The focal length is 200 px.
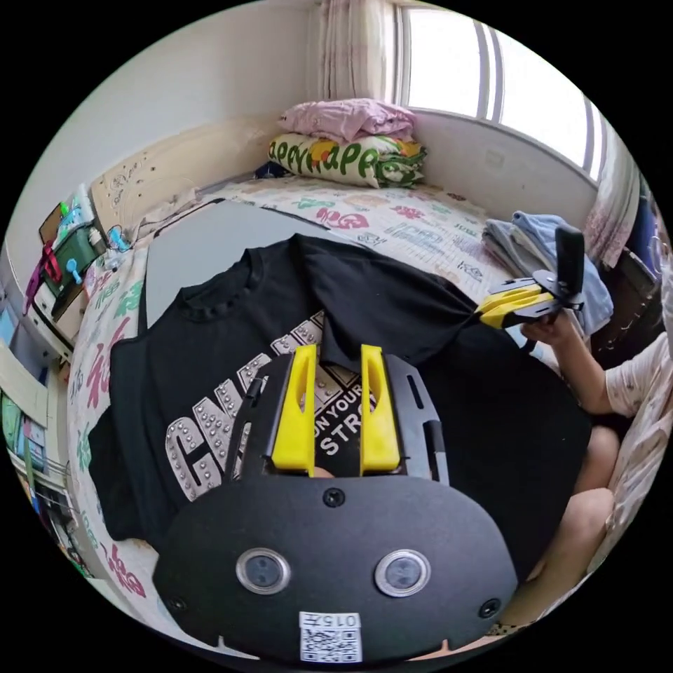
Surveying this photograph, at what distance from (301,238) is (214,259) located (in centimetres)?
23.7

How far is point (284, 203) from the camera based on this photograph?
2.280 feet

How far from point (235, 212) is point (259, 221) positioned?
0.240 m

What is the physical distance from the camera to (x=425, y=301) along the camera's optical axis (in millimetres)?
311

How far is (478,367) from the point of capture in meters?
0.244

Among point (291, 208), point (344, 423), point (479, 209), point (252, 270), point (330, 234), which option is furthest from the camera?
point (479, 209)

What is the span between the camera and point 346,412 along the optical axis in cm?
21.8

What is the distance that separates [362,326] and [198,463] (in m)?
0.288

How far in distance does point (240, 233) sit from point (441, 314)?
1.950 feet

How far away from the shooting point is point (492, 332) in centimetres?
27.8

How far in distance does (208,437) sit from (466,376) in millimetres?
348

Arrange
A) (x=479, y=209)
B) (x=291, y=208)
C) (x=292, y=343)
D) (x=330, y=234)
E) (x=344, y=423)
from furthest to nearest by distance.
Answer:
1. (x=479, y=209)
2. (x=291, y=208)
3. (x=330, y=234)
4. (x=292, y=343)
5. (x=344, y=423)

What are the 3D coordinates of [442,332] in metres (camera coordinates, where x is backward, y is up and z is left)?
(-0.276, 0.016, -0.155)

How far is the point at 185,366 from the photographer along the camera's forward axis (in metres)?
0.248

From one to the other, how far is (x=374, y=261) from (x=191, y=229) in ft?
2.622

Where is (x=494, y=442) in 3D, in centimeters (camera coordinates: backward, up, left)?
(-18.5, -12.7, -19.6)

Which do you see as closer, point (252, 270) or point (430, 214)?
point (252, 270)

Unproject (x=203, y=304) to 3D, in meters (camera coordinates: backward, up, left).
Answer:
(-0.317, 0.074, 0.263)

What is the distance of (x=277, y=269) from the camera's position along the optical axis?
365 millimetres

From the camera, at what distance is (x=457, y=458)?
0.181 metres

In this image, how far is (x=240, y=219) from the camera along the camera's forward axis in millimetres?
581

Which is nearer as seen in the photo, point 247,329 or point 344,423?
point 344,423

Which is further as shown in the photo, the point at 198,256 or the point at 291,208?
the point at 291,208
